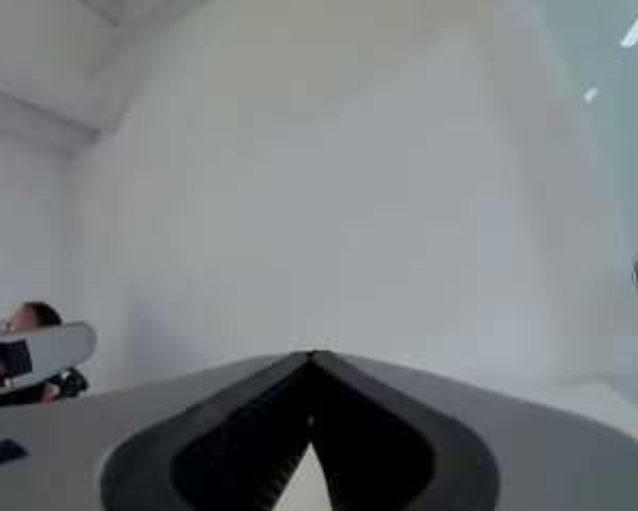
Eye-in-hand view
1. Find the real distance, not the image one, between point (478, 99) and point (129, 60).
177.4 cm
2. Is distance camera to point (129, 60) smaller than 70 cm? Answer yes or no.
no
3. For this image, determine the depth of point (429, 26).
85.8 cm
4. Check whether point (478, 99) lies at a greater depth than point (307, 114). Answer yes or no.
no
